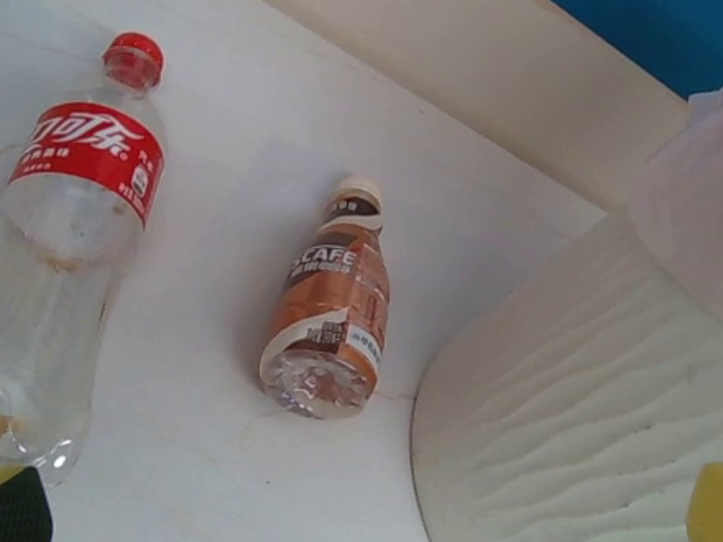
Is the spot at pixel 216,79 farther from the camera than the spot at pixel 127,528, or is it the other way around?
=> The spot at pixel 216,79.
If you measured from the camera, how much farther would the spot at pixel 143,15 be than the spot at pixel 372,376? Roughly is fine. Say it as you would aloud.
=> Twelve centimetres.
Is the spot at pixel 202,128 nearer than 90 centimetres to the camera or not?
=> Yes.
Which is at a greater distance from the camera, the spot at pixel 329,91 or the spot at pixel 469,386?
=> The spot at pixel 329,91.
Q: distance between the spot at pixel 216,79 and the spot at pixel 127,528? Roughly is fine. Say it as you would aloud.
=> Twenty-nine centimetres.
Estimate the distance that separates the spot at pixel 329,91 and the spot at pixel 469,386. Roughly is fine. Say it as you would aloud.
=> Twenty-six centimetres.
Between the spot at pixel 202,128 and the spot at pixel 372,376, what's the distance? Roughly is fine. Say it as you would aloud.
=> Twenty centimetres.
